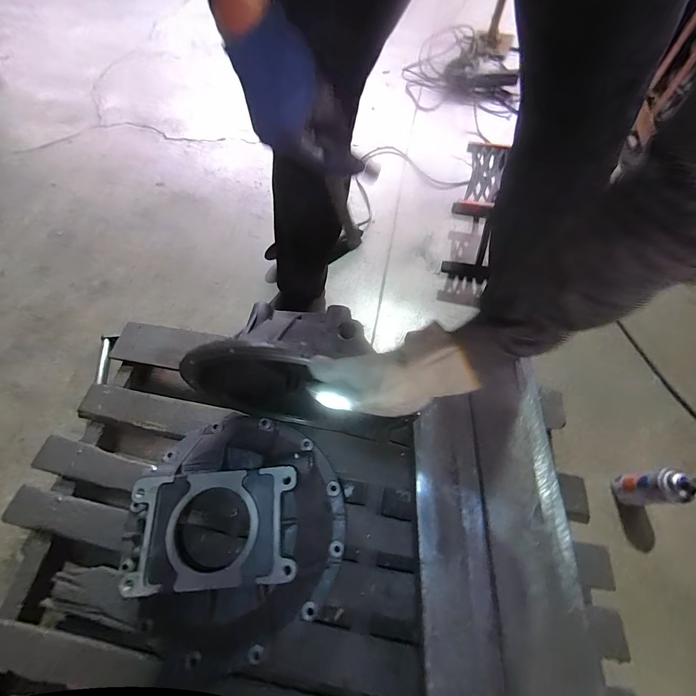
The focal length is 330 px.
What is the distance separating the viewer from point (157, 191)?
1.130m

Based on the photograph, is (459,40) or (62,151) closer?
(62,151)

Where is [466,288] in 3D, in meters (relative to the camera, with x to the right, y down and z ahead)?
(0.340, -0.171, 0.961)

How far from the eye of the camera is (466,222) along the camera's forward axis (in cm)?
109.3

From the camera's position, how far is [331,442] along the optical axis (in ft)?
2.310

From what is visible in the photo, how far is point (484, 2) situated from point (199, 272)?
70.52 inches

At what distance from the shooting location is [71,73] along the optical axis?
1.410 meters

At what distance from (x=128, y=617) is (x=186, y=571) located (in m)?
0.164

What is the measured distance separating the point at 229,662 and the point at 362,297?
0.804 metres

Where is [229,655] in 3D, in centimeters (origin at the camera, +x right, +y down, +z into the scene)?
(-18.6, 48.0, 52.2)

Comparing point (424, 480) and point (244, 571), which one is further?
point (424, 480)

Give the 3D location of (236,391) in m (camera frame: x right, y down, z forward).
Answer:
(-0.227, 0.090, 0.682)

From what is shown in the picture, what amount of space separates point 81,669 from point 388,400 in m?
0.697

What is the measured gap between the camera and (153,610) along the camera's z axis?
53.6 centimetres

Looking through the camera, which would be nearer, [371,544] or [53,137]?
[371,544]

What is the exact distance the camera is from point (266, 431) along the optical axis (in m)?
0.674

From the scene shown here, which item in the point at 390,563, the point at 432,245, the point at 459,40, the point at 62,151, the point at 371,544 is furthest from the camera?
the point at 459,40

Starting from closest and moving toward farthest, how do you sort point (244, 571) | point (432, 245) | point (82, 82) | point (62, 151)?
point (244, 571) → point (432, 245) → point (62, 151) → point (82, 82)

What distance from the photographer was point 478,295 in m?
0.944

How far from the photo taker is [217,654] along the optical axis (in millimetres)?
521

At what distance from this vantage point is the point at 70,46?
148.3 centimetres

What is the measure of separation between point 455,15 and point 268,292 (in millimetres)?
1634

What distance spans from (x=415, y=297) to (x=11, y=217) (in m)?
1.285
